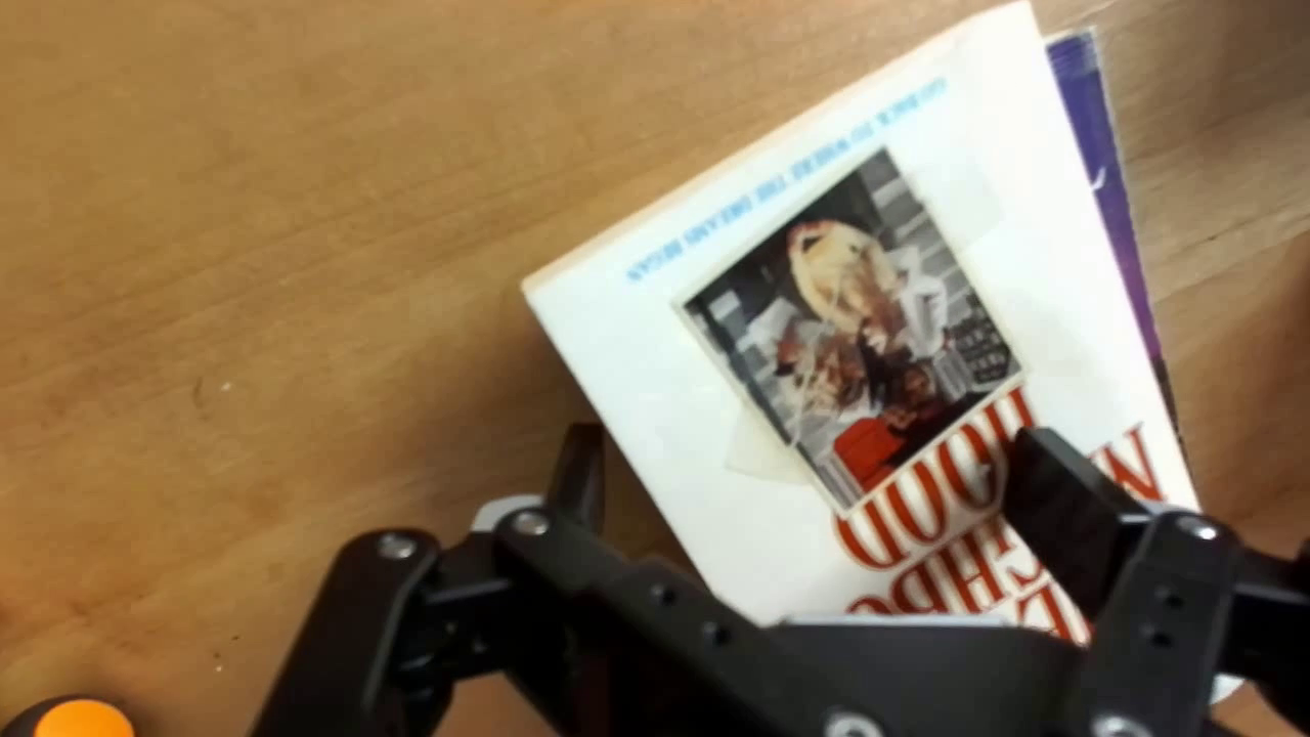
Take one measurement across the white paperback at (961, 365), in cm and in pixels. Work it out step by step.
Real span ≈ 10.2 cm
Edge pixels: (677, 535), (1118, 272)
Span in the image = √((1118 - 677)² + (535 - 272)²) = 513 px
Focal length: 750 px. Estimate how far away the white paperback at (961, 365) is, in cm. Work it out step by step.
Depth = focal length · real span / span in the image = 750 · 10.2 / 513 = 14.9 cm
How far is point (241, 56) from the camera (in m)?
0.156
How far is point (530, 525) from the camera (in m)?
0.114
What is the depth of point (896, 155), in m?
0.136
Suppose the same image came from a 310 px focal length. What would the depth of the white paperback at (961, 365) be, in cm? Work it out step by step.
Depth = focal length · real span / span in the image = 310 · 10.2 / 513 = 6.2 cm
